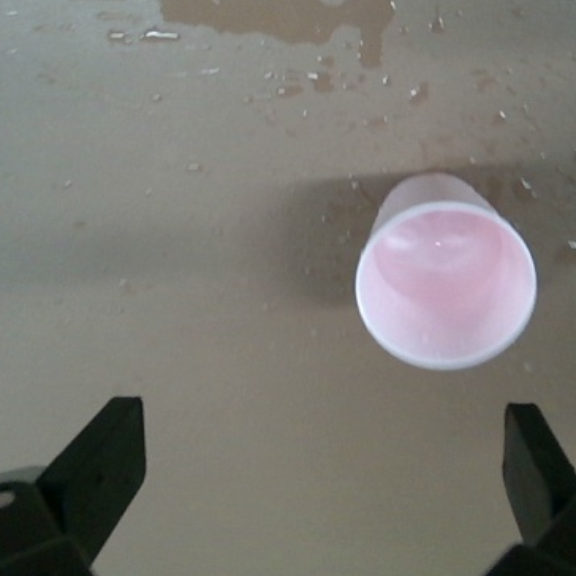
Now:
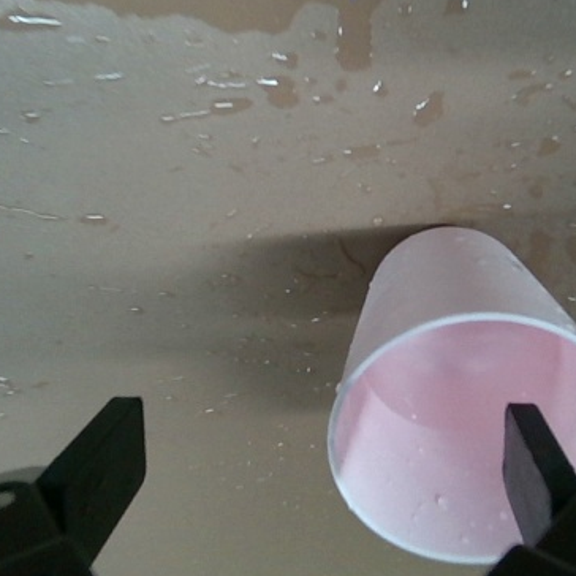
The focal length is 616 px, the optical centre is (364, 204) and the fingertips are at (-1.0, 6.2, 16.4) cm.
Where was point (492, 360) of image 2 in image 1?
[461, 263]
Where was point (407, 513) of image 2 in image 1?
[402, 341]
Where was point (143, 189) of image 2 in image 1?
[228, 147]
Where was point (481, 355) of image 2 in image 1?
[454, 260]
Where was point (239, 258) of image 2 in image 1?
[291, 195]
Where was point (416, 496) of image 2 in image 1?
[409, 335]
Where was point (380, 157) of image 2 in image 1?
[387, 126]
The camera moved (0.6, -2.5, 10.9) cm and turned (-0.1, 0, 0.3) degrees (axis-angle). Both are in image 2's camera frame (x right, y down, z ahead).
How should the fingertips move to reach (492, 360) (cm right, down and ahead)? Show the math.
Match in image 1: (461, 263)
Lens distortion: small
Without the rotation = (461, 263) rotated by (0.1, 0, -0.3) degrees = (461, 261)
Disparity in y = 261 − 360 = -99 px
Pixels from centre = 261 − 204 = 57 px
Depth = (focal length × move down − pixels from centre × move ahead) / disparity = (616 × (-2.5) − 57 × 10.9) / (-99) = (-1540 − 621.3) / (-99) = -2161.3 / (-99) = 21.8 cm
Right of the camera = (x − centre x) × depth / focal length = (492 − 364) × 21.8 / 616 = 4.5 cm
Down from the camera = (y − centre y) × depth / focal length = (360 − 204) × 21.8 / 616 = 5.5 cm
Offset = (right, down, depth) − fingertips = (4.5, 5.5, 21.8) − (-1.0, 6.2, 16.4) = (5.5, -0.7, 5.4) cm
Between the fingers? no
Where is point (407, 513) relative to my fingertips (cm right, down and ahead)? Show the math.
Match in image 1: (402, 341)
Lens distortion: small
Without the rotation = (402, 341) rotated by (0.1, 0, -0.3) degrees = (403, 340)
Disparity in y = 340 − 513 = -173 px
Pixels from centre = 340 − 204 = 136 px
Depth = (focal length × move down − pixels from centre × move ahead) / disparity = (616 × (-2.5) − 136 × 10.9) / (-173) = (-1540 − 1482.4) / (-173) = -3022.4 / (-173) = 17.5 cm
Right of the camera = (x − centre x) × depth / focal length = (407 − 364) × 17.5 / 616 = 1.2 cm
Down from the camera = (y − centre y) × depth / focal length = (513 − 204) × 17.5 / 616 = 8.8 cm
Offset = (right, down, depth) − fingertips = (1.2, 8.8, 17.5) − (-1.0, 6.2, 16.4) = (2.2, 2.6, 1.1) cm
Between the fingers? no
